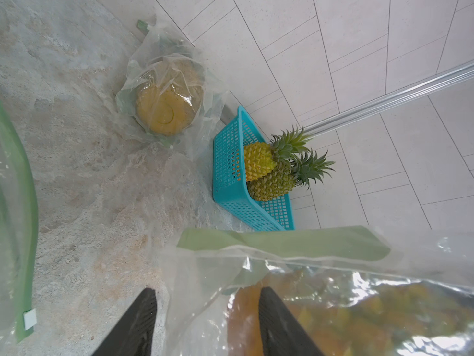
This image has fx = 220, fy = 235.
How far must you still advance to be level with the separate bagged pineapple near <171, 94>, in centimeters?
About 26.4 centimeters along the axis.

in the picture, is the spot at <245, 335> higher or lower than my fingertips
The spot at <245, 335> is lower in the picture.

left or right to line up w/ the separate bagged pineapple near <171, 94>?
Left.

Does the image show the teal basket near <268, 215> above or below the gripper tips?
In the image, the teal basket near <268, 215> is above the gripper tips.

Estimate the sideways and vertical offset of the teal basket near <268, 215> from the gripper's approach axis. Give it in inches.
The alignment correction needed for the teal basket near <268, 215> in the gripper's own frame is 5.4 inches to the right and 8.8 inches down.

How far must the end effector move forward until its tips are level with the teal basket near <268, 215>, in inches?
I'd say 13.3 inches.

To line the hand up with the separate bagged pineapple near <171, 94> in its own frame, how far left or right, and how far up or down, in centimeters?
Shift 5.5 centimeters to the left and 3.8 centimeters up.

